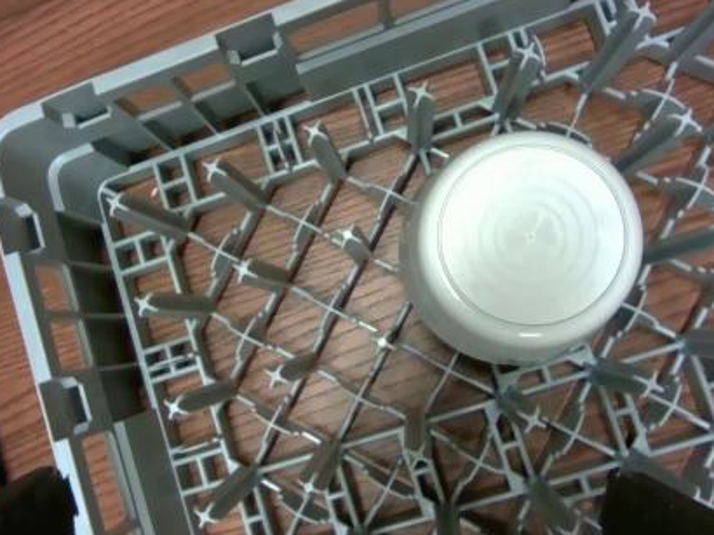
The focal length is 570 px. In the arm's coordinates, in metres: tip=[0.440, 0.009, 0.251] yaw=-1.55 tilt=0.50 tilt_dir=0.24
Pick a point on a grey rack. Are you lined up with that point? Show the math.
Grey rack: pixel (424, 485)
Going straight down, the gripper lands at: (387, 374)
Offset right in the image ~ 0.022 m
Offset up in the image ~ -0.064 m
Image right, in the arm's axes = (cos(yaw), sin(yaw)) = (cos(-1.55), sin(-1.55)) = (0.021, -1.000)
Image up, in the arm's axes = (-sin(yaw), cos(yaw)) = (1.000, 0.021)
Move = offset right * image right + offset up * image up = 0.022 * (0.021, -1.000) + (-0.064) * (1.000, 0.021) = (-0.064, -0.023) m
Goal = tip + move = (0.440, 0.009) + (-0.064, -0.023) = (0.376, -0.014) m
Distance to move = sqrt((-0.064)**2 + (-0.023)**2) = 0.068 m
Lined up (within 0.02 m)? 0.068 >= 0.02, so no
